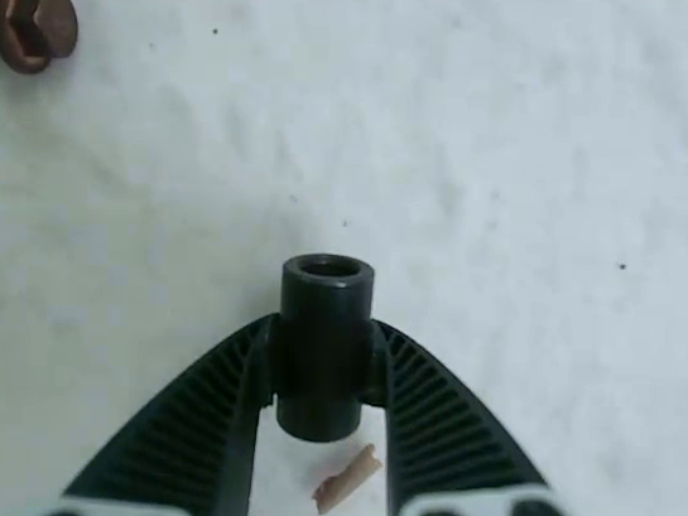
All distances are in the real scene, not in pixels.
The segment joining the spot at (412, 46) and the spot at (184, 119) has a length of 0.05 m.
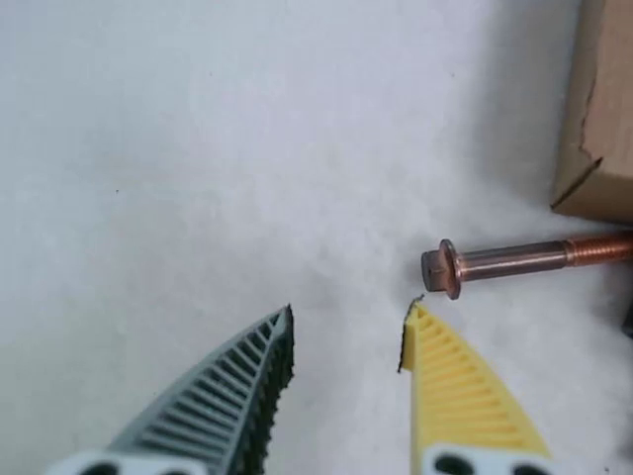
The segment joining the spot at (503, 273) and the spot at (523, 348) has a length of 0.03 m.
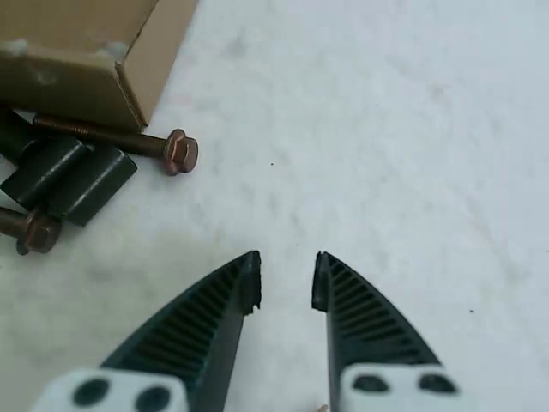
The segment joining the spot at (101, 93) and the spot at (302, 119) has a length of 0.09 m.
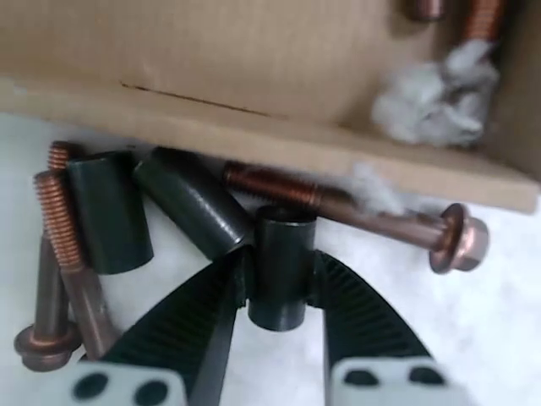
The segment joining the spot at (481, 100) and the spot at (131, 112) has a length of 0.08 m.
